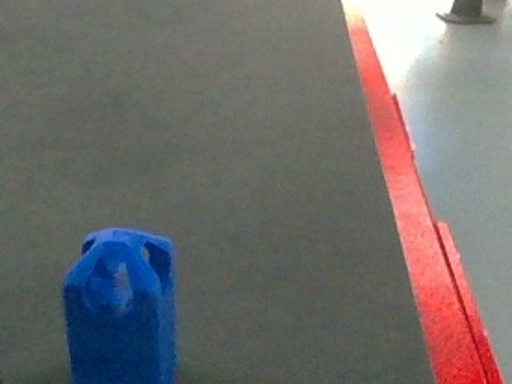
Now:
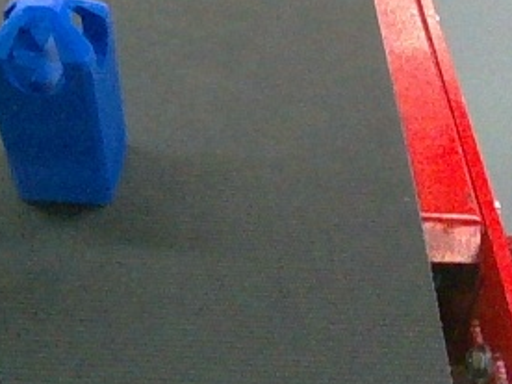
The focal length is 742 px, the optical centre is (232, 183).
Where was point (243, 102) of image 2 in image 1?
[283, 329]
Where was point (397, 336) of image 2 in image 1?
out of view
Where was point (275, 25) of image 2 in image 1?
[311, 258]
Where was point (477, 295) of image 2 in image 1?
out of view
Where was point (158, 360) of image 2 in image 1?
out of view
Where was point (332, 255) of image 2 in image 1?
out of view
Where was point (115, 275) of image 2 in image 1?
out of view
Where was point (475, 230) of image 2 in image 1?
out of view
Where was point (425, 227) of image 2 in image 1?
out of view
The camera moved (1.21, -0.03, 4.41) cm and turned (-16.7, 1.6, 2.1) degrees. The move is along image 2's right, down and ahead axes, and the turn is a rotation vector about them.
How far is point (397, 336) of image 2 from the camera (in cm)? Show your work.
Same point in image 1: out of view, so can't triangulate
Depth by eye ~ 29.3 cm
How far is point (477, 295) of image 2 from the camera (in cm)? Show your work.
Same point in image 1: out of view, so can't triangulate
Depth by eye ~ 33.2 cm
